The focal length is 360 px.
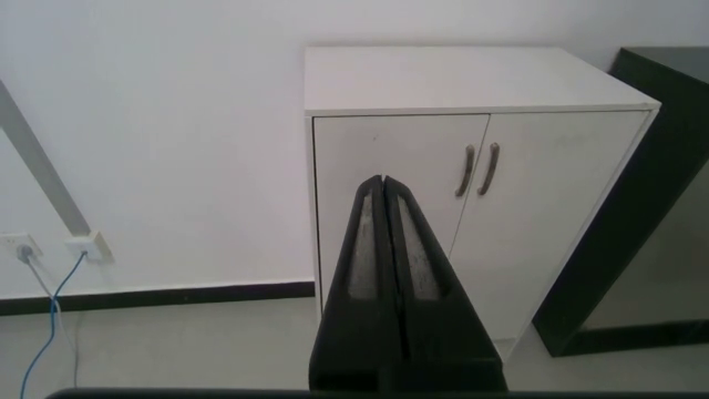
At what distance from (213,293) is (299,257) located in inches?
12.68

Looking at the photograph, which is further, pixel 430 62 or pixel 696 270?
pixel 696 270

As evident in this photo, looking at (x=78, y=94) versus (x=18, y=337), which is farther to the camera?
(x=18, y=337)

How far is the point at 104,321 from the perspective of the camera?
3.905ft

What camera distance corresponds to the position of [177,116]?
0.825 metres

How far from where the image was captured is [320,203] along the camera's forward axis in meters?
0.612

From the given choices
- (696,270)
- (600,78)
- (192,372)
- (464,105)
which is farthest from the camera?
(192,372)

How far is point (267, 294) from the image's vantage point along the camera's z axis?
4.085 feet

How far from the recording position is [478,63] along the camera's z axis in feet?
2.286

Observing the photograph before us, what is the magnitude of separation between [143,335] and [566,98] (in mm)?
1322

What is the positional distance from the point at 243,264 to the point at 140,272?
12.56 inches

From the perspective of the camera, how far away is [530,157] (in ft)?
2.047

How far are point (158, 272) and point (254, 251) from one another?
314mm

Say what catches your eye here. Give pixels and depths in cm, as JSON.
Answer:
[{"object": "handles", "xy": [490, 170], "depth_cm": 62.3}]

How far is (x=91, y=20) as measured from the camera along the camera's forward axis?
2.265 ft

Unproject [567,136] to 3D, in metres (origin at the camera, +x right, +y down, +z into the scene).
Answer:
(0.362, -0.114, 0.605)

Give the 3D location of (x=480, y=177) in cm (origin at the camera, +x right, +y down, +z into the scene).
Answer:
(22.5, -4.7, 63.7)

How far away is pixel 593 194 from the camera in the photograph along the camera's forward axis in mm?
699
